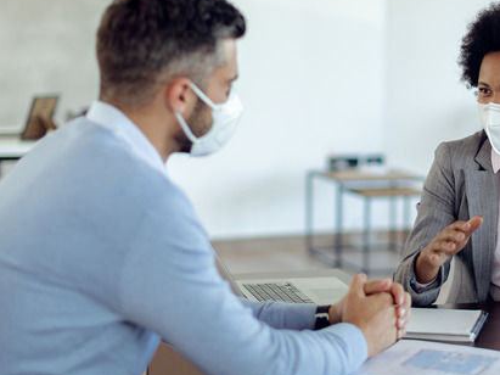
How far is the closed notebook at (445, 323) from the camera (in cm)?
174.9
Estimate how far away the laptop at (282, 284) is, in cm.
211.1
